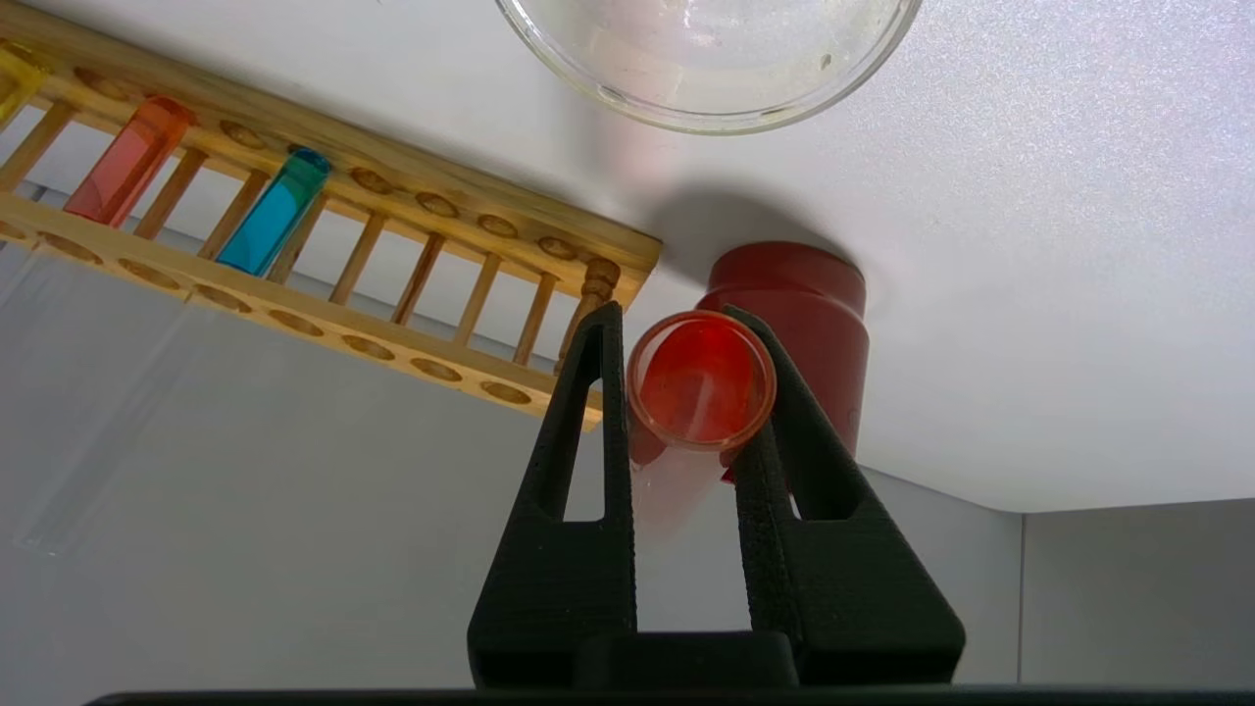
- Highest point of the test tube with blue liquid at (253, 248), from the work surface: 71 mm
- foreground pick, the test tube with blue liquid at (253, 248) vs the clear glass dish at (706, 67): the clear glass dish
